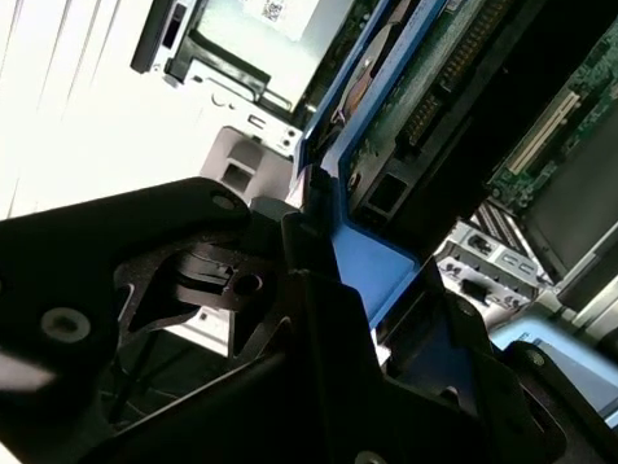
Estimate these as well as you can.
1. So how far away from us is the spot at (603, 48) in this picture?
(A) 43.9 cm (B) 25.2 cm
(A) 43.9 cm
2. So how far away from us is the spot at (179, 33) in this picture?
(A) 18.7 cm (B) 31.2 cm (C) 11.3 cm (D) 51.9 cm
(B) 31.2 cm
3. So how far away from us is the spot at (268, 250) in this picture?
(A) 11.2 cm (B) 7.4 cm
(A) 11.2 cm
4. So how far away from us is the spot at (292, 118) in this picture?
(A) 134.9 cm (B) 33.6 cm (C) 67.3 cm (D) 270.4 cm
(B) 33.6 cm
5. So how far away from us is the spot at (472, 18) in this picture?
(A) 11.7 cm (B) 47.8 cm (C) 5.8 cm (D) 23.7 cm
(A) 11.7 cm
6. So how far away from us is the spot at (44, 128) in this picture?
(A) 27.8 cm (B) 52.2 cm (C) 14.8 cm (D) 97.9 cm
(B) 52.2 cm
